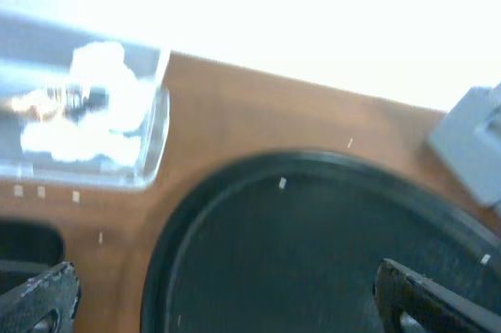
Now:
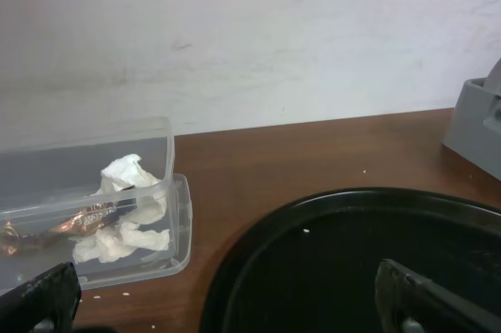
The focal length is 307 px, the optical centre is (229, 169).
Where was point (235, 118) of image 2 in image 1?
[233, 49]
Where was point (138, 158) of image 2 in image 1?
[122, 49]
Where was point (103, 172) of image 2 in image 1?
[77, 52]
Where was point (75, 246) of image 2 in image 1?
[25, 130]
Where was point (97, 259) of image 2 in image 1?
[49, 153]
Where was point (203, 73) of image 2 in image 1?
out of view
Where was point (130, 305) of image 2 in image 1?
[79, 209]
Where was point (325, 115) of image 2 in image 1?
[325, 77]
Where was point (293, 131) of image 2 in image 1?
[289, 83]
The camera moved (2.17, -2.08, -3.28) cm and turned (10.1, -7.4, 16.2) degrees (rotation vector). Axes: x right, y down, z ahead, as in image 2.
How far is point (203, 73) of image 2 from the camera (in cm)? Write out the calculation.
Same point in image 1: out of view, so can't triangulate
Estimated depth ≈ 57.2 cm
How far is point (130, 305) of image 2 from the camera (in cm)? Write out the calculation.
Same point in image 1: (79, 209)
Lens distortion: small
With the camera's turn undone = (79, 209) rotated by (-10.1, 7.4, -16.2) degrees = (143, 297)
Shift in x = 143 − 130 = 13 px
Pixels from centre = 143 − 229 = -86 px
Depth = (focal length × move right − pixels from centre × move ahead) / shift = (307 × 2.17 − (-86) × (-3.28)) / 13 = (666.19 − 282.08) / 13 = 384.11 / 13 = 29.5 cm
